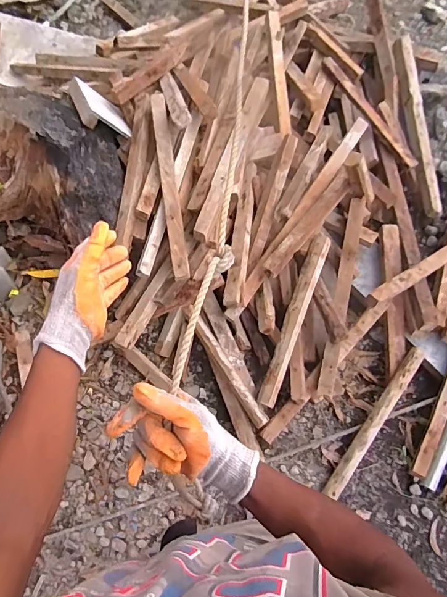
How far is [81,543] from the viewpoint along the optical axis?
3.908ft

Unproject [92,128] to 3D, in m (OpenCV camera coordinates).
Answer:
(-0.474, -0.600, 1.488)

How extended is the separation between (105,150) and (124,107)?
24.2 centimetres

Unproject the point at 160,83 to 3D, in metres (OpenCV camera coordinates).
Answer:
(-0.255, -0.842, 1.681)

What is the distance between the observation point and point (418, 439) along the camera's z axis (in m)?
1.341

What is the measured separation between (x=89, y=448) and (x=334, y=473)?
844mm

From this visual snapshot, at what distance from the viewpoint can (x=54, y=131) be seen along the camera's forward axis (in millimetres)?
1370

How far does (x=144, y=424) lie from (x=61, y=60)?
2.147 m

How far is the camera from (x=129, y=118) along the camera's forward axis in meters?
1.641

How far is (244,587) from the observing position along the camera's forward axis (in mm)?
265

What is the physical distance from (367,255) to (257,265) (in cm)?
47.3

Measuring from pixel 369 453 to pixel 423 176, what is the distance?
114.1 centimetres

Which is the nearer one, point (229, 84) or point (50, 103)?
point (50, 103)

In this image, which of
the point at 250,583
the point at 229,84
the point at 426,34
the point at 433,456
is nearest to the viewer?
the point at 250,583

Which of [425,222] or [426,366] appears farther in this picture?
[425,222]

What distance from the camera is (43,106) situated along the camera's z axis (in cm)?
142.1

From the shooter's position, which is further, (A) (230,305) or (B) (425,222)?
(B) (425,222)

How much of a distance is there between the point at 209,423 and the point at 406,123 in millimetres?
1773

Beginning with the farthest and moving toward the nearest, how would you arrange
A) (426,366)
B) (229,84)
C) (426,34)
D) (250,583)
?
(426,34), (229,84), (426,366), (250,583)

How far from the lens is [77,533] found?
1208mm

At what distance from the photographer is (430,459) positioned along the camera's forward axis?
1256 millimetres

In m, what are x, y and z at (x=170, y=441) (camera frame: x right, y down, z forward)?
(-0.058, 0.156, 0.416)

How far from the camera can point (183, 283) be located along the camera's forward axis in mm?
1373
